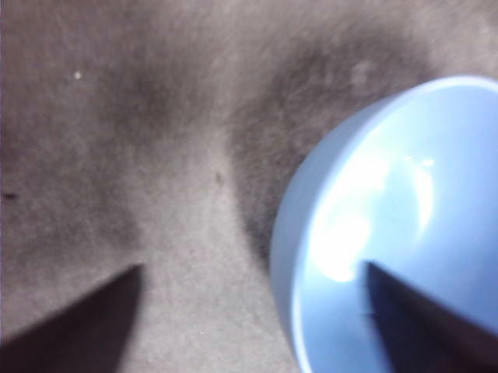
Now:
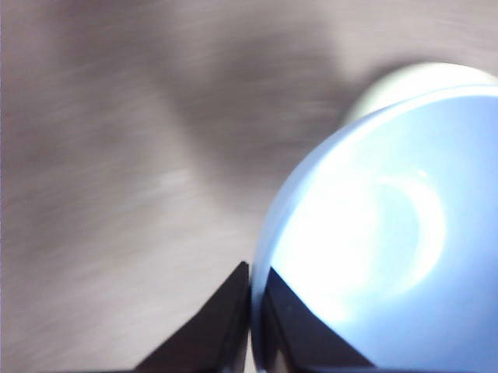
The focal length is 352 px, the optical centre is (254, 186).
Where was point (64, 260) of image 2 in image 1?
[183, 151]
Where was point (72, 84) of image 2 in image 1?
out of view
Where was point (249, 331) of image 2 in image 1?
on the gripper
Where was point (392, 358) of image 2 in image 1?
out of view
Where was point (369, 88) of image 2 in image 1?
out of view
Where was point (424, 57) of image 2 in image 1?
out of view
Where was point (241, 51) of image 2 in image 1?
out of view
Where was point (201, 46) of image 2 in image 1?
out of view
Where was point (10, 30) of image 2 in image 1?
out of view
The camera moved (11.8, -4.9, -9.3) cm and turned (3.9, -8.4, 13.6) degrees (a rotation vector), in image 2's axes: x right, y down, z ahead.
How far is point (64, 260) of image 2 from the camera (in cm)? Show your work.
Match in image 1: (183, 151)
Lens distortion: small
Without the rotation = (183, 151) rotated by (-3.9, 8.4, -13.6) degrees = (232, 187)
Shift in x = 232 - 64 = 168 px
Pixels from centre = 232 - 254 = -22 px
Depth = (focal length · move right - pixels from centre · move ahead) / shift = (352 · 11.8 - (-22) · (-9.3)) / 168 = (4153.6 - 204.6) / 168 = 3949 / 168 = 23.5 cm
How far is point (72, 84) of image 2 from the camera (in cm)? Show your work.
Match in image 1: out of view, so can't triangulate
Depth by eye ≈ 23.9 cm
